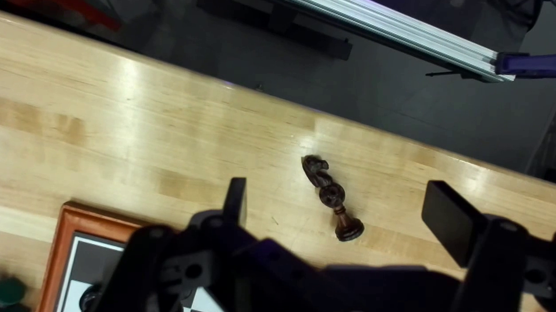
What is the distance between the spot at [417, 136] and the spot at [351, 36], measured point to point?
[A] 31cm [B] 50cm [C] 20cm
[B] 50cm
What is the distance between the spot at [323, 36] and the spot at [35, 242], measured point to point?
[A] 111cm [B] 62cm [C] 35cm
[A] 111cm
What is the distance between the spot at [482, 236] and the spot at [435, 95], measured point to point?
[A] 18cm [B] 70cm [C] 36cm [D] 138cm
[D] 138cm
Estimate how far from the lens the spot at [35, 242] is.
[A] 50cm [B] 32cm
[B] 32cm
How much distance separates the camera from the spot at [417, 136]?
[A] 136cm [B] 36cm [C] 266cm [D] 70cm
[A] 136cm
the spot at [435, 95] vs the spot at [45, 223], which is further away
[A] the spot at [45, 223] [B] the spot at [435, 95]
[B] the spot at [435, 95]
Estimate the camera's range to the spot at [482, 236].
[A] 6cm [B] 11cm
[B] 11cm
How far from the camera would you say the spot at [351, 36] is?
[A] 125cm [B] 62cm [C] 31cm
[A] 125cm
